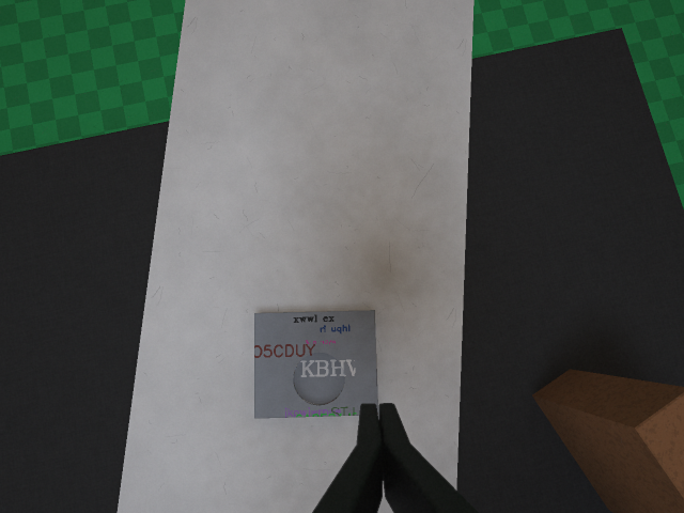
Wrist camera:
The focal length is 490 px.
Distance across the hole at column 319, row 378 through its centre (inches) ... 1.5
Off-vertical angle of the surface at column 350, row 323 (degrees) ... 90
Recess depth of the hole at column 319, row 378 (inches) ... 0.3
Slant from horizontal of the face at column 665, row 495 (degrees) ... 90
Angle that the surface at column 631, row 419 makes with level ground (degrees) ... 90
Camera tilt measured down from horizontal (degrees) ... 81
